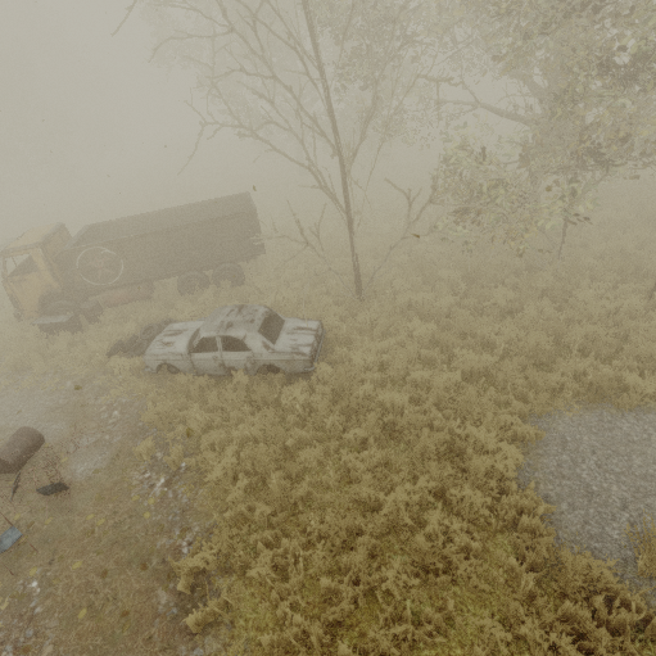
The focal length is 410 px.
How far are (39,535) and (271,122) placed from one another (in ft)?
33.1

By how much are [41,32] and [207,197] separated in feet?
97.0

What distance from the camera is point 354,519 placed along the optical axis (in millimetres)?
6211

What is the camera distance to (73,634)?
519 centimetres

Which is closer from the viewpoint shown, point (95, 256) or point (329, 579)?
point (329, 579)

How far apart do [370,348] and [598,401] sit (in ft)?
14.8

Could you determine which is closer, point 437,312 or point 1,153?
point 437,312

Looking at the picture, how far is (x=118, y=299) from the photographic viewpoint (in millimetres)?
13077

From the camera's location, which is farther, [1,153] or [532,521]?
[1,153]

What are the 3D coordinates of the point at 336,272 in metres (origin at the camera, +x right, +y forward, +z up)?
(0.19, 10.27, 1.34)

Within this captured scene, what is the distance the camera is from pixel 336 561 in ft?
18.8

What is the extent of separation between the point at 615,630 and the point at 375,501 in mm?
3148

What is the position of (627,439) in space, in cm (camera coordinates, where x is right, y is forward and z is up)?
(492, 705, -187)

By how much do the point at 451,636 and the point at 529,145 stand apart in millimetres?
11351

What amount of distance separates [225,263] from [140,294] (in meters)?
2.96

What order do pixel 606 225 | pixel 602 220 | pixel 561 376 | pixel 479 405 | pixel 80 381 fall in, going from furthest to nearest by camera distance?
pixel 602 220, pixel 606 225, pixel 80 381, pixel 561 376, pixel 479 405

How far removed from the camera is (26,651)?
5041 mm

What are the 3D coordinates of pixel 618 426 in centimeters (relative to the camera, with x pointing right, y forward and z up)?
(494, 730, -171)

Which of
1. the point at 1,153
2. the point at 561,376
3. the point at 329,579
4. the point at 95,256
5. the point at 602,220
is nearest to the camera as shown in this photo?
the point at 329,579

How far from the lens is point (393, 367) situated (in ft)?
29.5

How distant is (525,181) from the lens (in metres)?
9.77

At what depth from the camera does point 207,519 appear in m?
6.52
